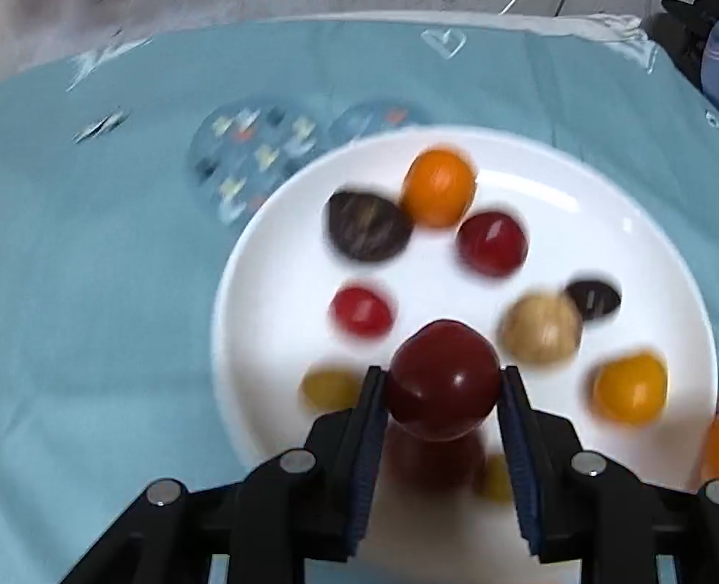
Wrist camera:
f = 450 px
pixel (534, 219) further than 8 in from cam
Yes.
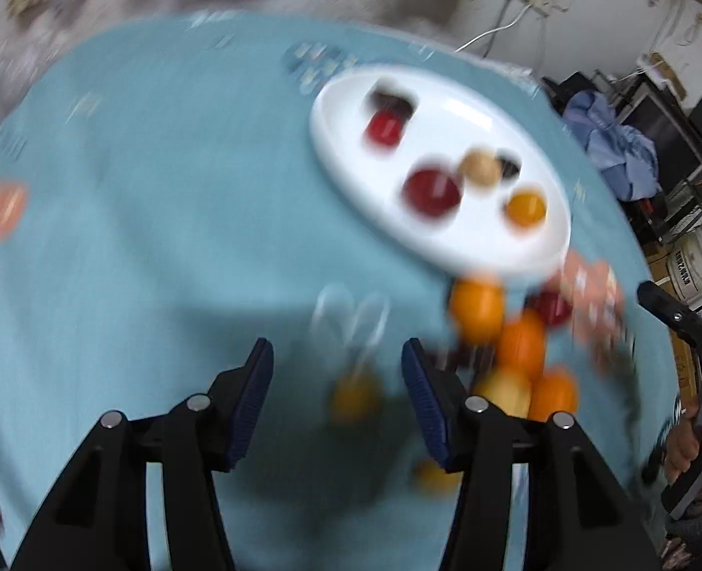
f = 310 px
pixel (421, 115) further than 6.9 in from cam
Yes.
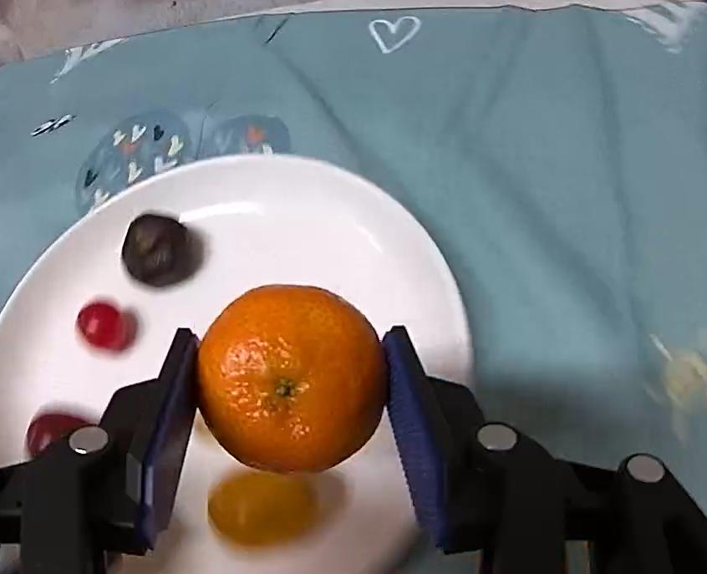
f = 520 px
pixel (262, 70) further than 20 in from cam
No.
